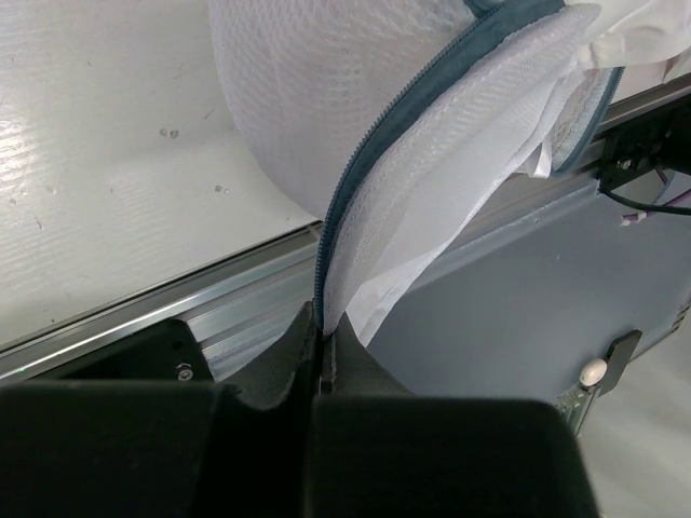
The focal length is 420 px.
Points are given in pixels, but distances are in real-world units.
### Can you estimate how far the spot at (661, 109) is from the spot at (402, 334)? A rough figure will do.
13 in

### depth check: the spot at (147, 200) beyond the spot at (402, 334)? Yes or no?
no

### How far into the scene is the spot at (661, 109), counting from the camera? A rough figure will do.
16 in

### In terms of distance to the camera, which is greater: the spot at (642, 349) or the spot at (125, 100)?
the spot at (642, 349)

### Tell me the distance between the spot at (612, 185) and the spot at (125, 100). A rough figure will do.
18 in

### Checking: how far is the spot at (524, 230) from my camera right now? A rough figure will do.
16 in

